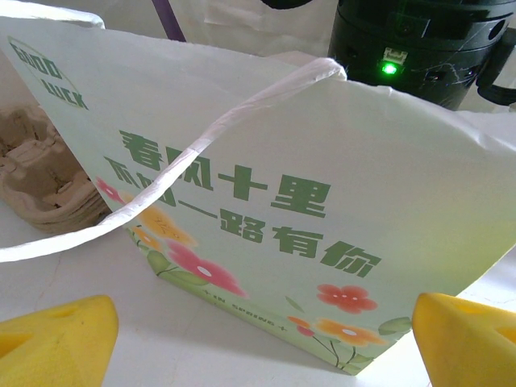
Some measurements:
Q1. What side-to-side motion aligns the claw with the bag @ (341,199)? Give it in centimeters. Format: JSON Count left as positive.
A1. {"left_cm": -2.3}

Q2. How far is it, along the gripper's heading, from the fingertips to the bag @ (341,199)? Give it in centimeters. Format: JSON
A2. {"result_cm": 1.7}

